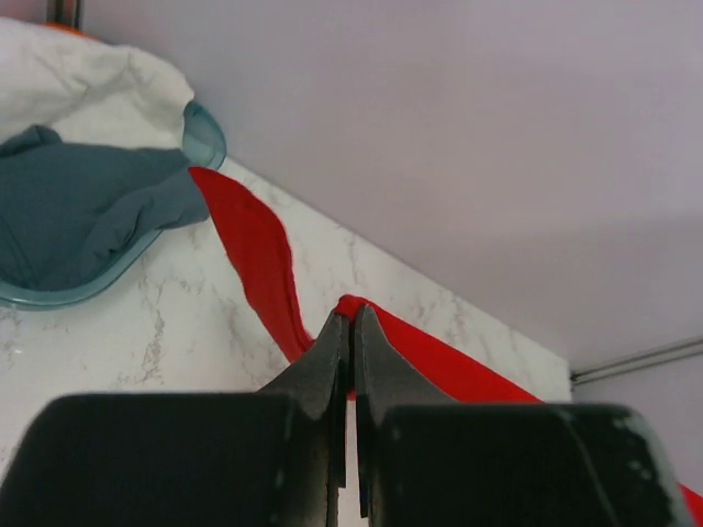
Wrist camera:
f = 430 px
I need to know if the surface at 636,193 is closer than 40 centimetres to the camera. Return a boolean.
false
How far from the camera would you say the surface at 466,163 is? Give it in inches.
25.1
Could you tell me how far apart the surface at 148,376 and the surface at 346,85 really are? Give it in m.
0.446
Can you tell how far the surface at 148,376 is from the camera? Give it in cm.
50.7
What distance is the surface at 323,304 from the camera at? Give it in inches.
27.3
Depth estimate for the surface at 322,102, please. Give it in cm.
60.5
